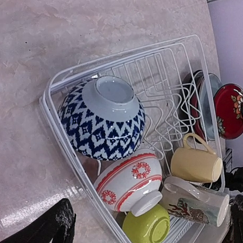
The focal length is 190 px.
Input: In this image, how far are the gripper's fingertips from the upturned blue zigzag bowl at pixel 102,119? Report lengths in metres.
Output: 0.111 metres
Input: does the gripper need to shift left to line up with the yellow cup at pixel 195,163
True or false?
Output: false
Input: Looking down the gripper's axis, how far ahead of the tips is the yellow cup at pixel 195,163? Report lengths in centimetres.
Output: 24.2 centimetres
